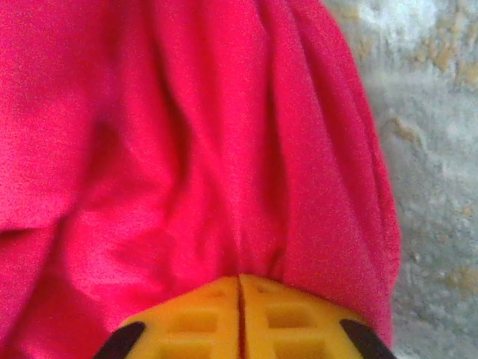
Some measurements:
| the cloth at (x=190, y=143) position wrt fingertips | 2 centimeters to the left, 4 centimeters up, 1 centimeter forward |
